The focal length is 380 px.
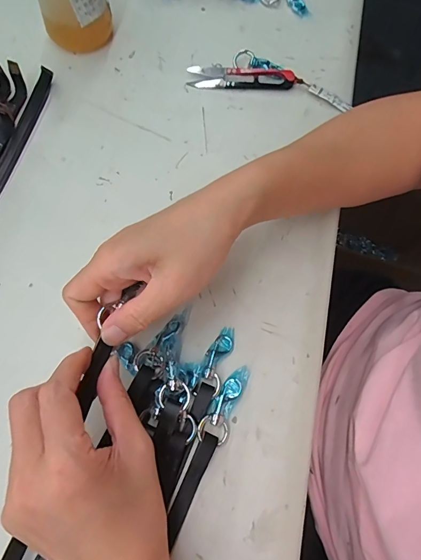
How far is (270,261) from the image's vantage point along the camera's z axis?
0.319 metres

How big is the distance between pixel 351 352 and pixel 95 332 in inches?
11.16

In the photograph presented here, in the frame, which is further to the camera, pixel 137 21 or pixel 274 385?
pixel 137 21

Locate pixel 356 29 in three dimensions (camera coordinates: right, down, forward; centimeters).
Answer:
(15.8, -27.3, 40.7)

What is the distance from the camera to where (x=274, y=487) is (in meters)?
0.260

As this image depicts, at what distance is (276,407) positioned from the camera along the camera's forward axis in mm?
280

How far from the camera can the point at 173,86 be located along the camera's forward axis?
38.0 centimetres

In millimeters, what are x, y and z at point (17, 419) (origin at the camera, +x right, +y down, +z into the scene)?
(-104, 75, 203)

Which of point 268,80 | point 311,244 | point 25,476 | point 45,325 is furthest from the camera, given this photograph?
point 268,80

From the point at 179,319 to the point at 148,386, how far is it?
2.20 inches

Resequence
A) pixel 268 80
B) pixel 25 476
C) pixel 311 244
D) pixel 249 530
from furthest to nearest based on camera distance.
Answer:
pixel 268 80 → pixel 311 244 → pixel 249 530 → pixel 25 476

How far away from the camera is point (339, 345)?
1.450 ft

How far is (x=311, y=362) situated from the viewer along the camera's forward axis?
11.34 inches

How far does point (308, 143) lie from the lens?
269 mm

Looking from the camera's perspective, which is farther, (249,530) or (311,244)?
(311,244)

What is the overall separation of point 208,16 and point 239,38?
0.148ft

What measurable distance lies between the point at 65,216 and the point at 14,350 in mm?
118

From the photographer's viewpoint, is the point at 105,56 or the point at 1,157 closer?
the point at 1,157

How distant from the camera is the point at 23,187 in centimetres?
33.0

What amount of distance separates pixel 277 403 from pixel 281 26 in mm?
393

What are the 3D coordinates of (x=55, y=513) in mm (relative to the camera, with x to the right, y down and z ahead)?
(-75, 113, 181)

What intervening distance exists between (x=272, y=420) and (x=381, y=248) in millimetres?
992

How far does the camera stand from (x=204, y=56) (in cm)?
39.1
